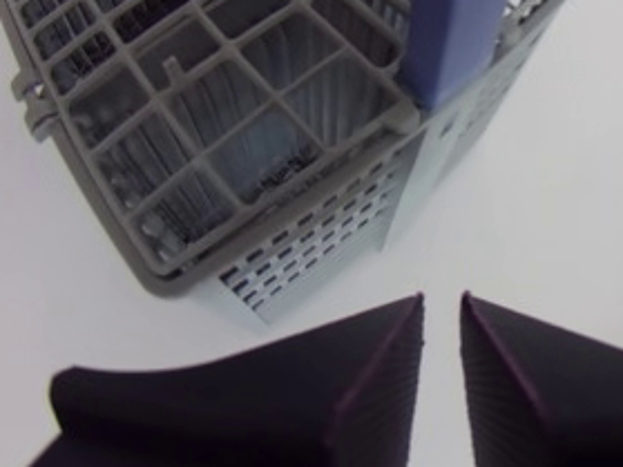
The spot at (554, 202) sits 21.6 cm from the camera.
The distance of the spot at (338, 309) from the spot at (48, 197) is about 15.0 cm.
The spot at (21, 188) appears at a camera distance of 22.8 cm.
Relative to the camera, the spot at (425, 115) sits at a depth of 10.8 cm.
